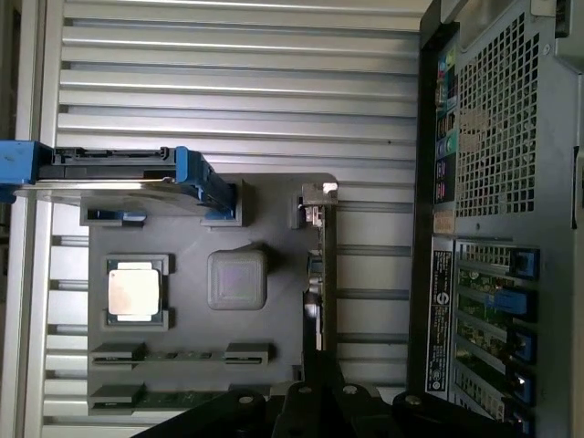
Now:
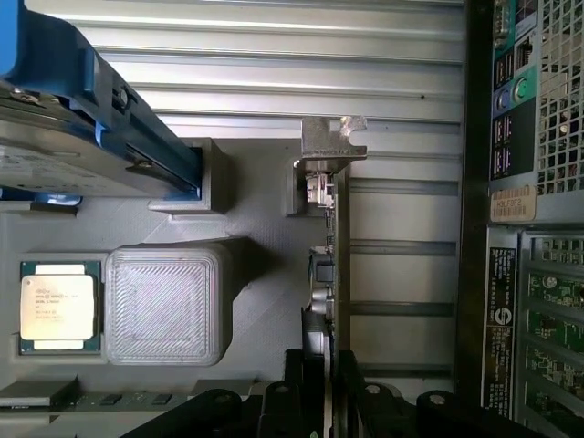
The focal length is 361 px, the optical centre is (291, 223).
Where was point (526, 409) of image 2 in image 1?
[457, 362]
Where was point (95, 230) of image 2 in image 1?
[156, 238]
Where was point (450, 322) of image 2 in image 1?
[406, 304]
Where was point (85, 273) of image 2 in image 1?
[152, 268]
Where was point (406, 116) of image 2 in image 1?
[377, 156]
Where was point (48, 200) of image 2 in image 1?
[123, 217]
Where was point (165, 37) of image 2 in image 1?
[204, 100]
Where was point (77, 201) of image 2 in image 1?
[143, 217]
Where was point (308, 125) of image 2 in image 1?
[306, 187]
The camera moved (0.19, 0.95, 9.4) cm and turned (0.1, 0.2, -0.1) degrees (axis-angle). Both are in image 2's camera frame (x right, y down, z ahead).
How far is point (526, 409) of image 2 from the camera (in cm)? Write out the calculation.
In image 1: (457, 362)
Lens distortion: small
With the camera's turn undone = (457, 362) rotated by (-0.1, -0.2, 0.1) degrees = (455, 363)
Parallax in x = 455 - 526 = -71 px
Pixels from centre = 455 - 291 = 164 px
Depth = (focal length * move right - pixels from centre * move ahead) / parallax = (361 * 0.19 - 164 * 9.4) / (-71) = (68.59 - 1541.6) / (-71) = -1473.01 / (-71) = 20.7 cm
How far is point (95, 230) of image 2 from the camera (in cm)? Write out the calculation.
In image 1: (156, 238)
Lens distortion: small
With the camera's turn undone = (156, 238) rotated by (-0.1, -0.2, 0.1) degrees = (155, 238)
Parallax in x = 155 - 95 = 60 px
Pixels from centre = 155 - 291 = -136 px
Depth = (focal length * move right - pixels from centre * move ahead) / parallax = (361 * 0.19 - (-136) * 9.4) / 60 = (68.59 - (-1278.4)) / 60 = 1346.99 / 60 = 22.4 cm
